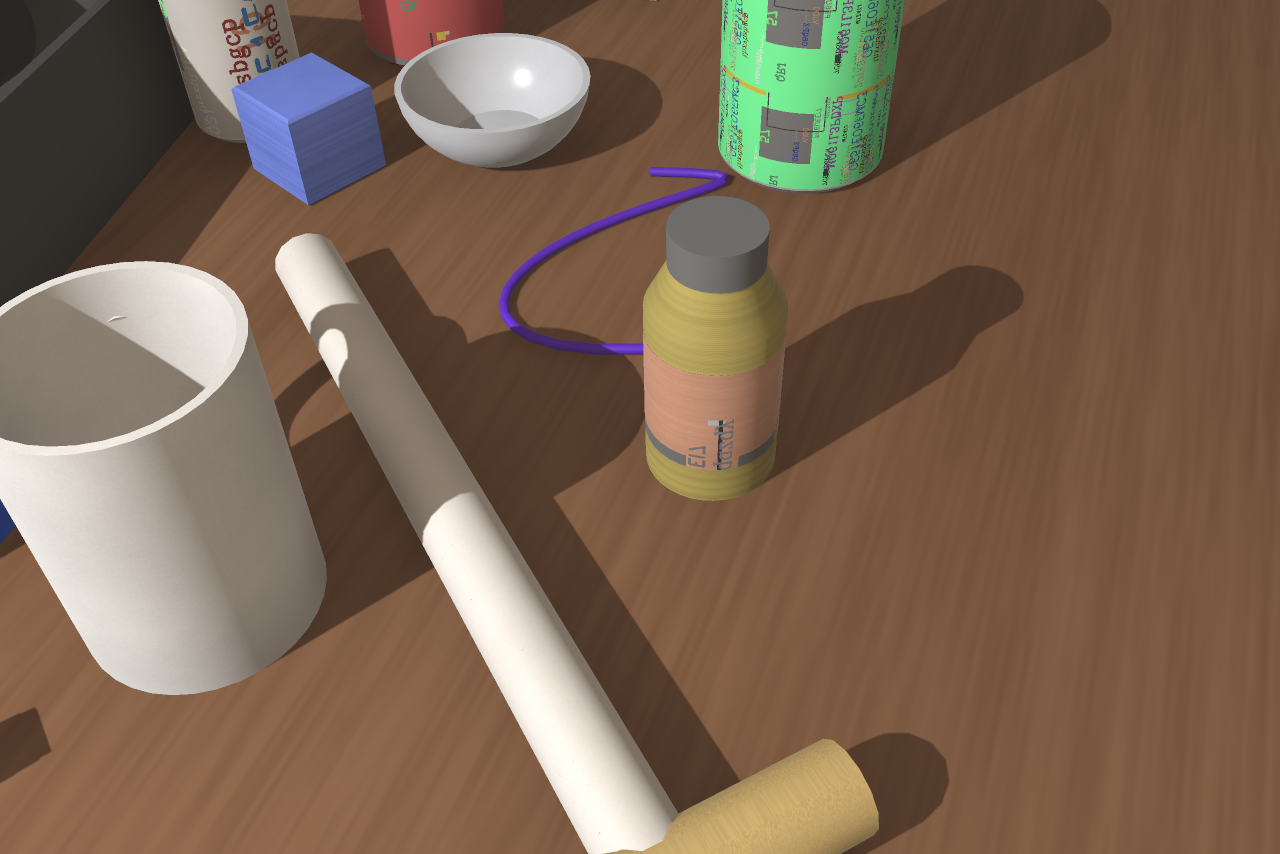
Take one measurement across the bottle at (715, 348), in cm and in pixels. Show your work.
Actual size ≈ 4.3 cm
Edge pixels: (643, 348), (784, 348)
Apparent size = 784 − 643 = 141 px
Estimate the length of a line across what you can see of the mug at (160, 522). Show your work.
Actual size ≈ 12.4 cm
Edge pixels: (80, 271), (213, 689)
Apparent size = √((213 − 80)² + (689 − 271)²) = 439 px
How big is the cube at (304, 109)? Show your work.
Actual size ≈ 5.8 cm
Edge pixels: (284, 64), (339, 189)
Apparent size = √((339 − 284)² + (189 − 64)²) = 137 px
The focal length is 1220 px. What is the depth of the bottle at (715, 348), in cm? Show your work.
Distance from the camera = focal length × actual size / apparent size = 1220 × 4.3 / 141 = 37.2 cm
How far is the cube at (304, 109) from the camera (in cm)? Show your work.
Distance from the camera = focal length × actual size / apparent size = 1220 × 5.8 / 137 = 51.6 cm
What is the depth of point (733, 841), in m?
0.295
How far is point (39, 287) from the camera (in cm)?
33.0
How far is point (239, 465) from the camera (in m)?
0.318
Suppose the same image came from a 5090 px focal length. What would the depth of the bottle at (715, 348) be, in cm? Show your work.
Distance from the camera = focal length × actual size / apparent size = 5090 × 4.3 / 141 = 155.2 cm
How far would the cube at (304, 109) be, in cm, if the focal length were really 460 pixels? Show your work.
Distance from the camera = focal length × actual size / apparent size = 460 × 5.8 / 137 = 19.5 cm
